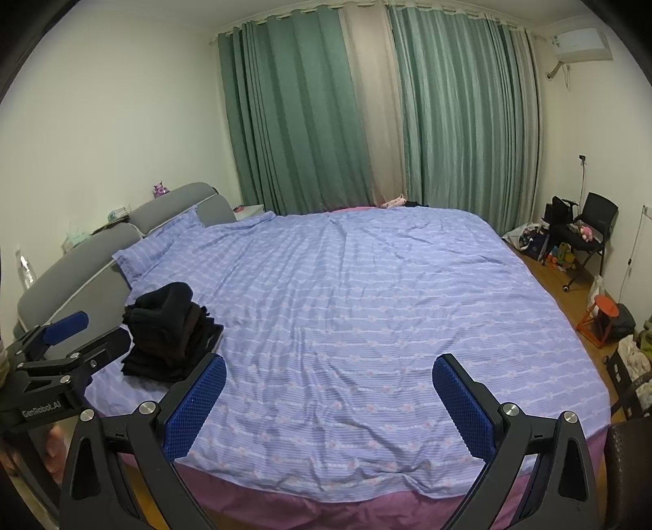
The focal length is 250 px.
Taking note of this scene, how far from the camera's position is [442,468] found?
0.362 meters

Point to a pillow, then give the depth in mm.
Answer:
(159, 245), 1131 mm

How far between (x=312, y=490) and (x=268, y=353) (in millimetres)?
406

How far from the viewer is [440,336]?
0.658m

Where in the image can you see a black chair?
(591, 228)

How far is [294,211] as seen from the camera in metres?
2.543

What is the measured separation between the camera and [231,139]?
7.286ft

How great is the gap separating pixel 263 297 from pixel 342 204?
1.801 meters

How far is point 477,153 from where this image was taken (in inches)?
74.92

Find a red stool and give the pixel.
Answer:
[603, 314]

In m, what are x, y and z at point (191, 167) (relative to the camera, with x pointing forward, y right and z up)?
(1.762, -1.178, 0.964)

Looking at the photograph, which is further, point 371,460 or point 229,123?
point 229,123

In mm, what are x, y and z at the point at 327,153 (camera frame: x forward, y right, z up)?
(2194, -20, 1210)

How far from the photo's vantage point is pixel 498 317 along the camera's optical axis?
68.1 centimetres

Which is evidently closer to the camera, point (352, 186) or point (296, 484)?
point (296, 484)

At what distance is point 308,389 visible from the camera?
22.72 inches

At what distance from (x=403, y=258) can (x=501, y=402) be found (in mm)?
718

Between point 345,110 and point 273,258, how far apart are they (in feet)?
5.568

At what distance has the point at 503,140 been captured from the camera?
1.746 m

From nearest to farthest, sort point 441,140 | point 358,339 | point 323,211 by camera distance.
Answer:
point 358,339 → point 441,140 → point 323,211

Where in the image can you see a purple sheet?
(326, 514)
